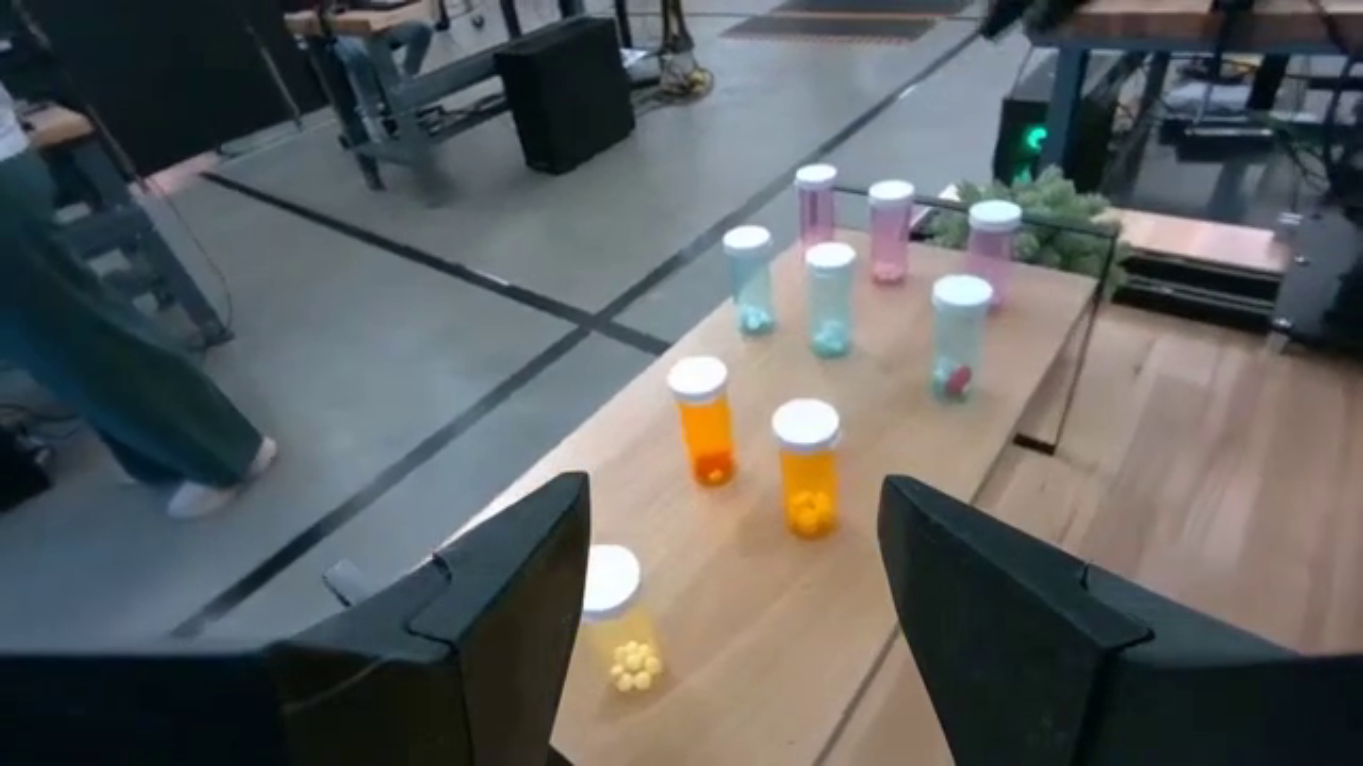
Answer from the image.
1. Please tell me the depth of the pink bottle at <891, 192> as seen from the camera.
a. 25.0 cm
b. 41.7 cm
b
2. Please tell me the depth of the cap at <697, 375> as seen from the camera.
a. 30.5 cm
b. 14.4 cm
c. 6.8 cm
a
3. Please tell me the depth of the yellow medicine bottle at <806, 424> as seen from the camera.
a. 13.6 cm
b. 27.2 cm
b
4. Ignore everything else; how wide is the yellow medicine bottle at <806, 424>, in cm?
2.1 cm.
